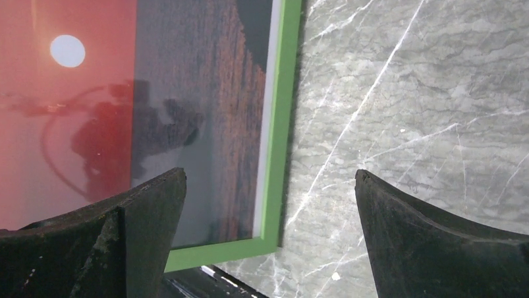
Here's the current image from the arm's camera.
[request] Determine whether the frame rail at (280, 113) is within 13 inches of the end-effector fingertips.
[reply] Yes
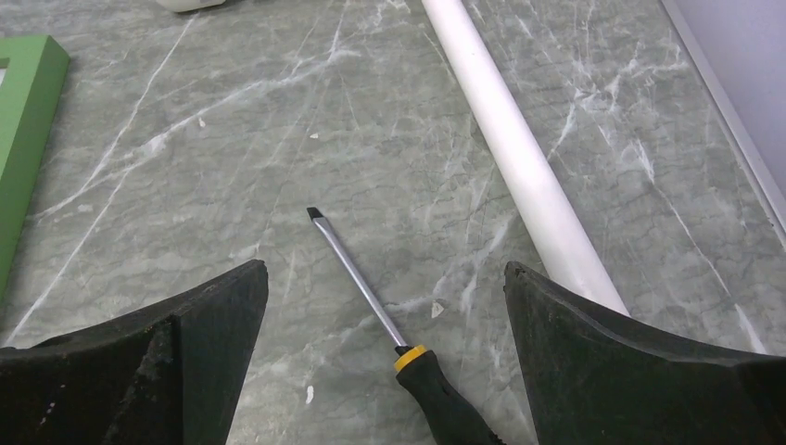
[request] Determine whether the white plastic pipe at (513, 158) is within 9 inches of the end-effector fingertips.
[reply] Yes
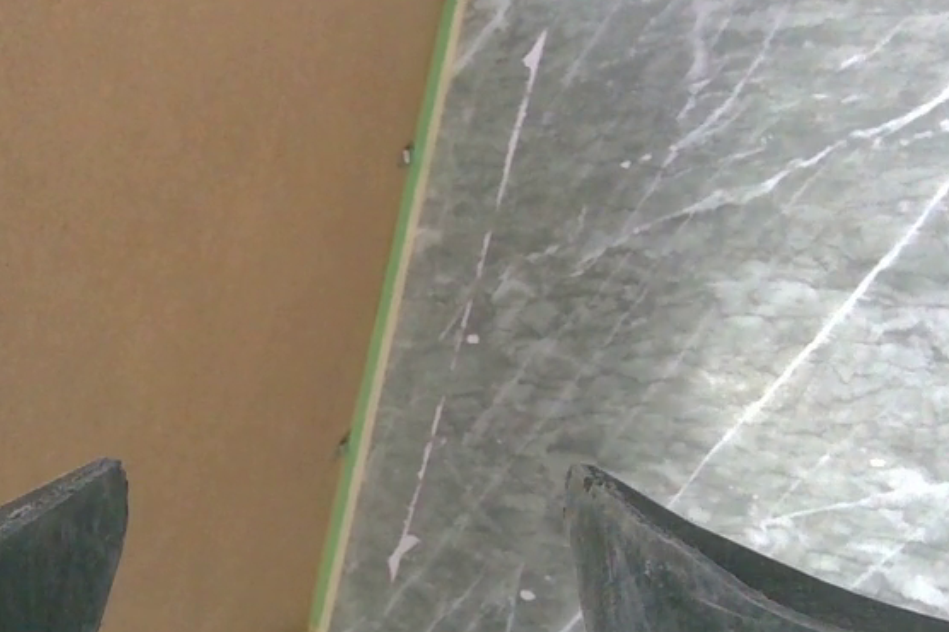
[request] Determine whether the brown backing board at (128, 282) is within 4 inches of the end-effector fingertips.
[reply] No
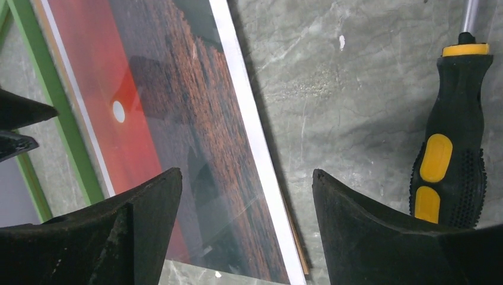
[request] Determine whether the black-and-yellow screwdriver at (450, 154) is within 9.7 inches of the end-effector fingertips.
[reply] Yes
